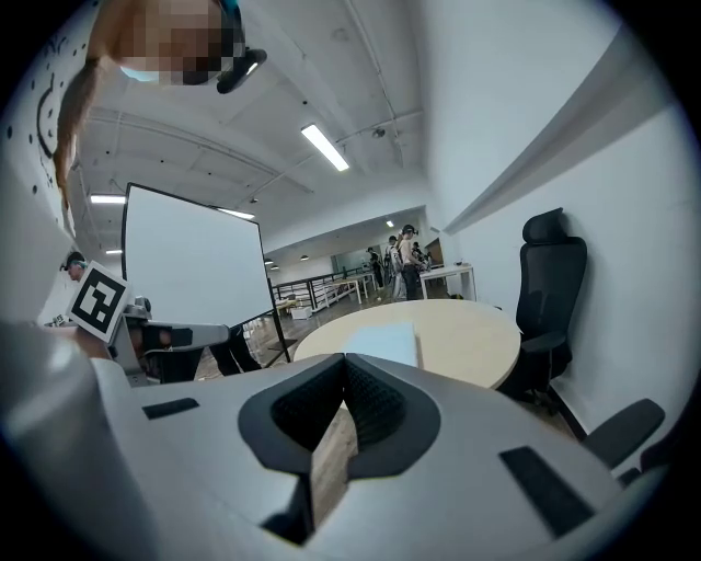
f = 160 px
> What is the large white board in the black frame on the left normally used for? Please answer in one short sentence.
It is normally used for writing or displaying information to a group.
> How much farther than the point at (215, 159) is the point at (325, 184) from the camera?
Roughly 1.79 metres
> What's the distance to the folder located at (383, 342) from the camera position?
Roughly 0.52 metres
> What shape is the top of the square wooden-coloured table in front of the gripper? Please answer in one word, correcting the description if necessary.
Round
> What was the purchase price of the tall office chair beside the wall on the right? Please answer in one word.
Unknown
